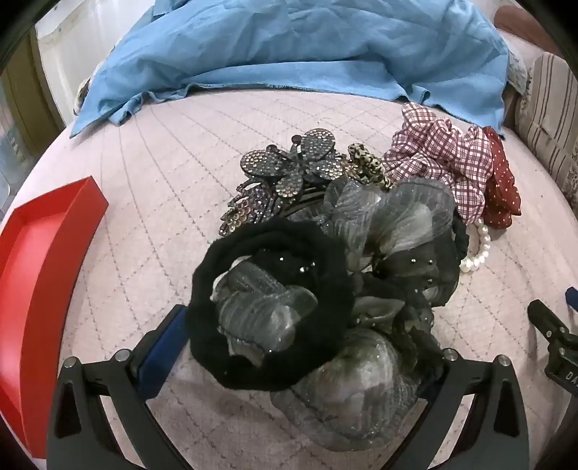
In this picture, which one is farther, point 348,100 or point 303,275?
point 348,100

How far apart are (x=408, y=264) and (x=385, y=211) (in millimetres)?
21

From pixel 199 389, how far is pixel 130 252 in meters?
0.118

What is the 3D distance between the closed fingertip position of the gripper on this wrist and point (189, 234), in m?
0.081

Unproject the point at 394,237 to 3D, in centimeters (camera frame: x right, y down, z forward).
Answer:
(3.8, -0.2, 7.3)

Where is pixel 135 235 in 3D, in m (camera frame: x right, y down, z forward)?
(-0.126, -0.007, 0.153)

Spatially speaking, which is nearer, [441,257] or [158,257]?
[441,257]

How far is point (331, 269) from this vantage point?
6.6 centimetres

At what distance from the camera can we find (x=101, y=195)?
0.151 metres

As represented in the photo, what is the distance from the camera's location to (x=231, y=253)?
0.261 feet

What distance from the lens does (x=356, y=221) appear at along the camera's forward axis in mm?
77

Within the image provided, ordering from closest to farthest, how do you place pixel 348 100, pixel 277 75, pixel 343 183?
pixel 343 183 < pixel 348 100 < pixel 277 75

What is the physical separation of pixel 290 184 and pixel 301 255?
0.040 meters

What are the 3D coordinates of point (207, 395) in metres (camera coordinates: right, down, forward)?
(-0.039, 0.074, 0.085)

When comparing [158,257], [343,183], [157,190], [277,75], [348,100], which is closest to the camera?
[343,183]

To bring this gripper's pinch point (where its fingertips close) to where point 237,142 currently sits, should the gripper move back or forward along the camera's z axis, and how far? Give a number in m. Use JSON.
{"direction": "forward", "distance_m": 0.078}

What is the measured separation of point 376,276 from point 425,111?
0.125 m

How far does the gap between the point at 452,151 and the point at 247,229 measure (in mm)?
131

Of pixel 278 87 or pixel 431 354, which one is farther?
pixel 278 87

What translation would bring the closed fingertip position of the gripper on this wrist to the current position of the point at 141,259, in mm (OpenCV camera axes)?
(-107, -23, 7)

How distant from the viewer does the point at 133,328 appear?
0.352 feet

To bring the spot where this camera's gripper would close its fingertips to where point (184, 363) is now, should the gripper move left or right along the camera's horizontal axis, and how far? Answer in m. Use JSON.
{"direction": "left", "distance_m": 0.054}

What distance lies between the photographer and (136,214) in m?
0.169

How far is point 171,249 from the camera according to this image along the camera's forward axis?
0.139m

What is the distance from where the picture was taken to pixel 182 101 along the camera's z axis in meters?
0.375

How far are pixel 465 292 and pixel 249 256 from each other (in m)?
0.119

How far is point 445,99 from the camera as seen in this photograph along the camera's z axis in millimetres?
250
